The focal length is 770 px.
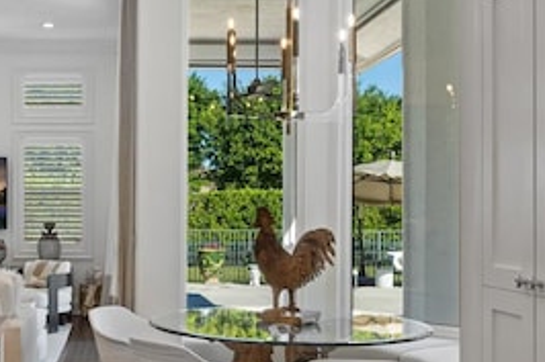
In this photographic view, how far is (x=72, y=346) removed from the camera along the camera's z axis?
6705mm

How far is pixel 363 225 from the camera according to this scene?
4.96 meters

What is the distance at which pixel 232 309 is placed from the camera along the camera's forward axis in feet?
13.2

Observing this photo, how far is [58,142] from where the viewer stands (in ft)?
29.5

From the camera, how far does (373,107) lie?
4.93m

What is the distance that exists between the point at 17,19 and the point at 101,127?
5.62ft

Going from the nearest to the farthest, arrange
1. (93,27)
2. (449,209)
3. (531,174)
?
(531,174)
(449,209)
(93,27)

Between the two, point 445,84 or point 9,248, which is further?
point 9,248

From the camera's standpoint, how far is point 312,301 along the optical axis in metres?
4.98

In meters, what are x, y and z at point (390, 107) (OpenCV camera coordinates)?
(0.68, -0.44, 4.89)

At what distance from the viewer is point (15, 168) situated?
29.2ft

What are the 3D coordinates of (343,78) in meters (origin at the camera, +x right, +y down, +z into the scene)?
(0.40, -0.62, 4.86)

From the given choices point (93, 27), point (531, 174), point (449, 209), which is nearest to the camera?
point (531, 174)

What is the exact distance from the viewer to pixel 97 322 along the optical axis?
3813 millimetres

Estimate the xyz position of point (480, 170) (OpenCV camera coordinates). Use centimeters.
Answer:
(49, -2, 200)

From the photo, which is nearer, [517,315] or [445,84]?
[517,315]

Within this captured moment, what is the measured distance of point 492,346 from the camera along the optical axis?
1.93m

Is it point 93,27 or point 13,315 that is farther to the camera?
point 93,27

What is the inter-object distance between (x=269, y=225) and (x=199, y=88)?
64.4 inches

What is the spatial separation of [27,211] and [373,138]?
17.4 ft

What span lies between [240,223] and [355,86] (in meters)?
1.11

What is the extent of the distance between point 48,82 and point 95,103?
24.9 inches

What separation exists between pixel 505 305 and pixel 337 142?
314cm
